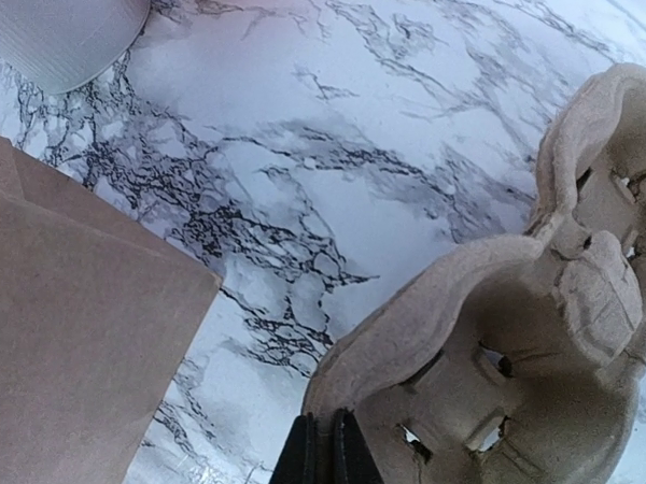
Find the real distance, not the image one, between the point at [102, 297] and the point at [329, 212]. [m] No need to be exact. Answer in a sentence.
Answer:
The segment joining the point at [102, 297] and the point at [329, 212] has a length of 0.10 m.
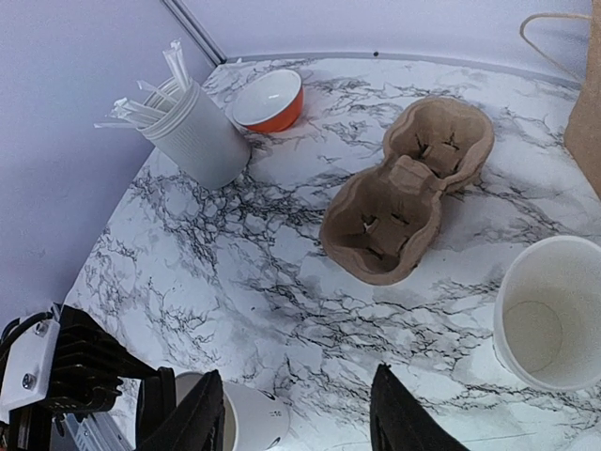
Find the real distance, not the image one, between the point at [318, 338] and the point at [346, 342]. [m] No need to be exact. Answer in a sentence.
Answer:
The segment joining the point at [318, 338] and the point at [346, 342] has a length of 0.03 m.
